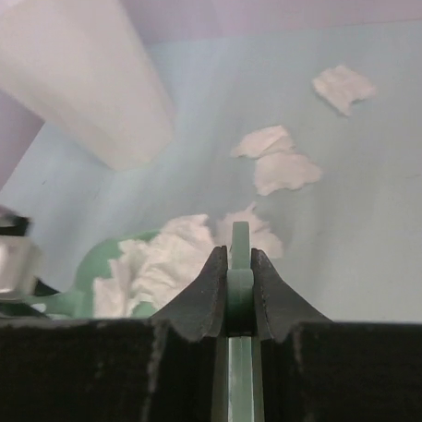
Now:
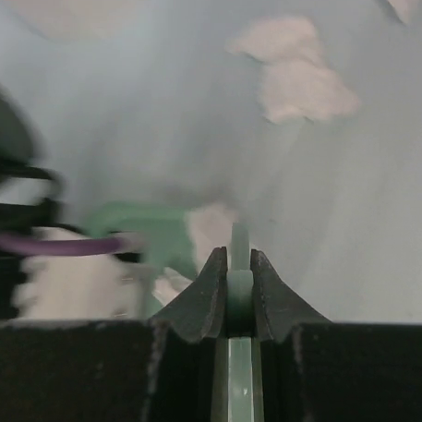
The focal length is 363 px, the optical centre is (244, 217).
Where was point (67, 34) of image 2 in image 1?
[127, 164]
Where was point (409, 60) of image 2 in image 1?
[355, 138]
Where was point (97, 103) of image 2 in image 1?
[146, 204]
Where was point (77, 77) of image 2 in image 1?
[133, 189]
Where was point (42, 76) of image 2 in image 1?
[111, 193]
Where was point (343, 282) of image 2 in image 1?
[326, 298]
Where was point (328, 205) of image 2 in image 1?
[308, 245]
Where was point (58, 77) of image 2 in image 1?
[121, 192]
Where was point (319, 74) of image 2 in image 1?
[292, 159]
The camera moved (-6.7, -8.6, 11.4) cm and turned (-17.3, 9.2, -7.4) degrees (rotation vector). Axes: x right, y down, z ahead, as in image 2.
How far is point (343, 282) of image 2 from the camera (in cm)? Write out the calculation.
Same point in image 1: (326, 298)
Lens distortion: small
Corrected for the turn = (326, 298) rotated by (17.3, -9.2, 7.4) degrees = (261, 192)
Parallax in y = 192 - 282 = -90 px
Pixels from centre = 192 - 217 = -25 px
Depth = (focal length * move down - pixels from centre * move ahead) / parallax = (363 * (-8.6) - (-25) * 11.4) / (-90) = (-3121.8 - (-285)) / (-90) = -2836.8 / (-90) = 31.5 cm
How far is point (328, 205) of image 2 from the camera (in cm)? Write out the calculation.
Same point in image 1: (308, 245)
Lens distortion: small
Corrected for the turn = (308, 245) rotated by (17.3, -9.2, 7.4) degrees = (252, 139)
Parallax in x = 252 - 328 = -76 px
Pixels from centre = 252 - 244 = 8 px
Depth = (focal length * move right - pixels from centre * move ahead) / parallax = (363 * (-6.7) - 8 * 11.4) / (-76) = (-2432.1 - 91.2) / (-76) = -2523.3 / (-76) = 33.2 cm
